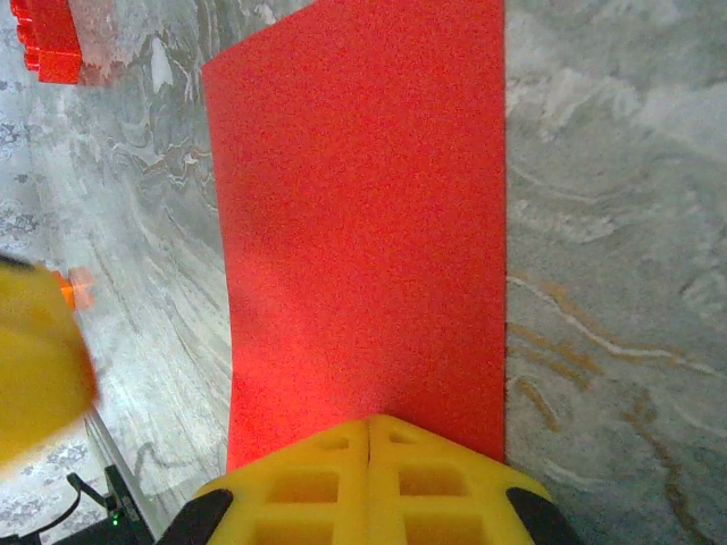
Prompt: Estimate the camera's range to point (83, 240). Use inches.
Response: 14.0 inches

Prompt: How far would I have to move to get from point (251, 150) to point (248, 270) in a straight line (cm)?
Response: 3.5 centimetres

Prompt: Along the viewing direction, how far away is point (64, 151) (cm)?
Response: 35.3 centimetres

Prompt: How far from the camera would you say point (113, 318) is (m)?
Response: 0.319 metres

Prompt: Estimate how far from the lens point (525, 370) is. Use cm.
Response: 6.6 centimetres

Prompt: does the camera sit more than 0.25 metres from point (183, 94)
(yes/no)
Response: no

